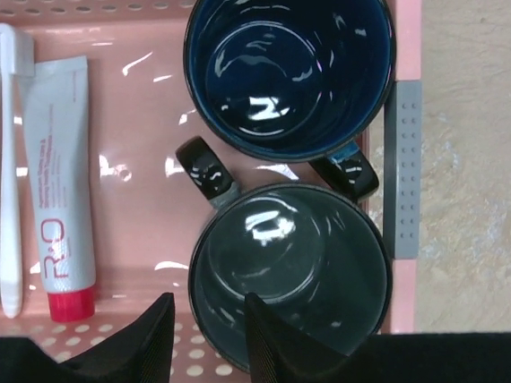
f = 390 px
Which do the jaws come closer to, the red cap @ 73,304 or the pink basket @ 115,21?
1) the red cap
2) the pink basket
1)
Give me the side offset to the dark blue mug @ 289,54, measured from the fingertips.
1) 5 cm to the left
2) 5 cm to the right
2)
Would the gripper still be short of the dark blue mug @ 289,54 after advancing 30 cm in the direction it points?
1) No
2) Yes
1)
